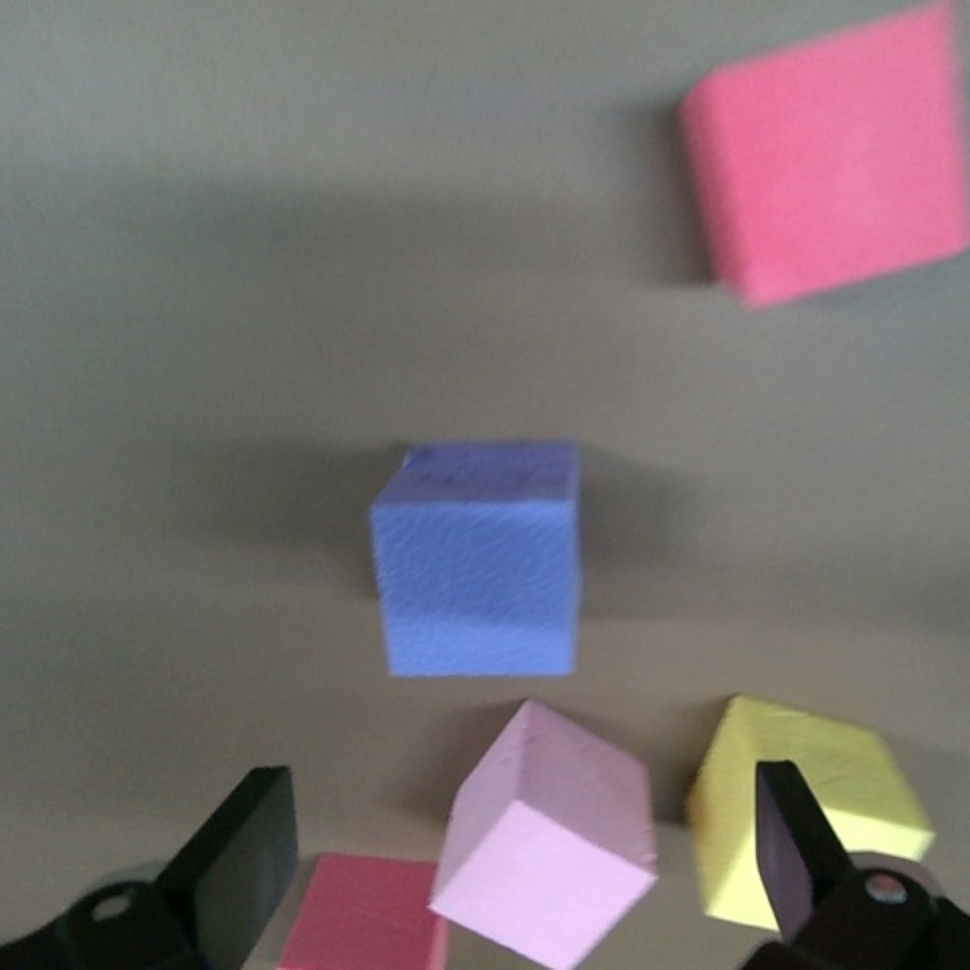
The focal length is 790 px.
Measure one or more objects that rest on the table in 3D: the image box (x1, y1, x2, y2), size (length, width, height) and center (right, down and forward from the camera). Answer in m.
- blue cube: [370, 443, 582, 677], [0.060, 0.059, 0.066], [0.003, 0.021, 0.268] m

